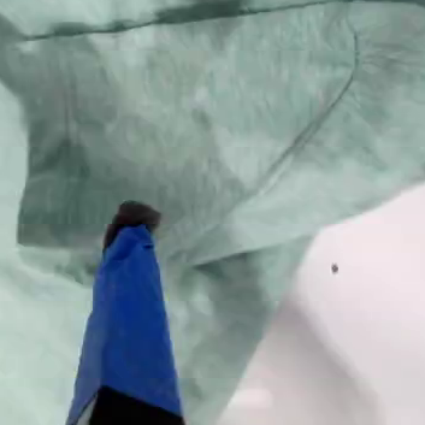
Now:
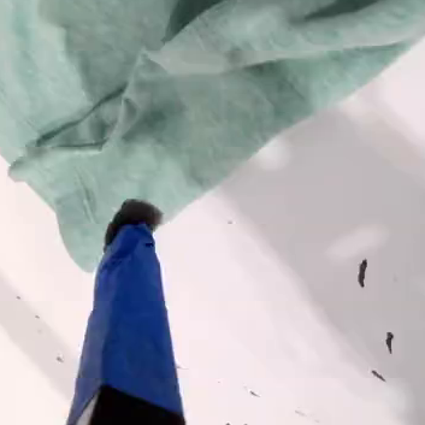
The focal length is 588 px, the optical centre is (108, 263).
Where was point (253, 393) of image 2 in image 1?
out of view
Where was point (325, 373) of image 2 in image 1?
out of view
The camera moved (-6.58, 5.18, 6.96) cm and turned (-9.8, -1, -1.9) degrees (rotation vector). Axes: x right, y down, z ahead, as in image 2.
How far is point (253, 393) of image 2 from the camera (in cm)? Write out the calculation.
In image 1: out of view, so can't triangulate
Estimated depth ≈ 27.0 cm
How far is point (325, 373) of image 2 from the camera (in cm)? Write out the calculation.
In image 1: out of view, so can't triangulate
Estimated depth ≈ 24.7 cm
